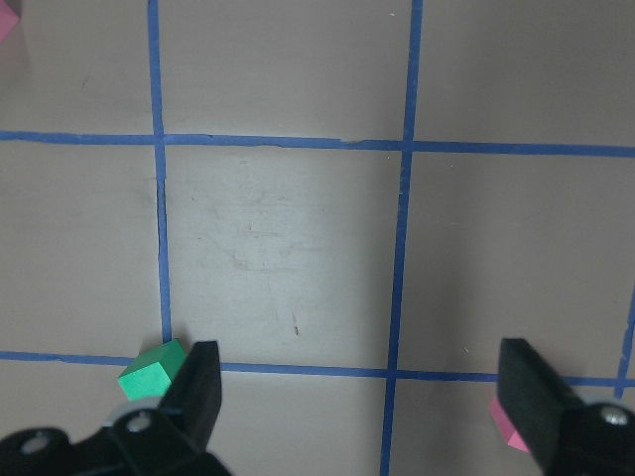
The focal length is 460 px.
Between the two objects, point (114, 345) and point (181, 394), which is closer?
point (181, 394)

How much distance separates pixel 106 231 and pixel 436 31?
0.38 m

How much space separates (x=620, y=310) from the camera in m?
0.46

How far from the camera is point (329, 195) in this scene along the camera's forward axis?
451 mm

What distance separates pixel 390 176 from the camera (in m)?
0.45

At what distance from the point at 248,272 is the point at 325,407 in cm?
16.6

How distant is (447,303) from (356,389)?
0.429ft

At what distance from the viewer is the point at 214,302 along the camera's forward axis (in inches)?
18.61

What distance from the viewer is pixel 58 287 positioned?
18.72 inches

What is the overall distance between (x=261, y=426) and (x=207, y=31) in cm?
40.5

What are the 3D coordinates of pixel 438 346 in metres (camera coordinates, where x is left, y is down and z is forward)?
(-0.119, 0.113, 0.471)

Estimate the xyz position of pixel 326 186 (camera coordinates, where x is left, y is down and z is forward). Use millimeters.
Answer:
(-5, -49, 450)

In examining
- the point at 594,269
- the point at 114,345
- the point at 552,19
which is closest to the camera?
the point at 552,19

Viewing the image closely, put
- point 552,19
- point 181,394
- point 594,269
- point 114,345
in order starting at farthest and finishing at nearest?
point 114,345, point 594,269, point 552,19, point 181,394

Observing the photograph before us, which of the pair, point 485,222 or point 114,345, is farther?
point 114,345

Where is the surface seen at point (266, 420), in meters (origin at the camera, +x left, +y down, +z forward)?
(0.060, 0.197, 0.492)

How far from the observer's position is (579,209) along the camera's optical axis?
446mm

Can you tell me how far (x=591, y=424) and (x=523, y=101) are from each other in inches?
15.61

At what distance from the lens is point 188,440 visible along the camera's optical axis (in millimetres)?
90

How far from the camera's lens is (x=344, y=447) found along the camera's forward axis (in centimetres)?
49.4

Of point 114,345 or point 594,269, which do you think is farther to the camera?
point 114,345

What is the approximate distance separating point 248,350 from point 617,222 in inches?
15.36

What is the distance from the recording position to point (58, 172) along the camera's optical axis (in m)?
0.46
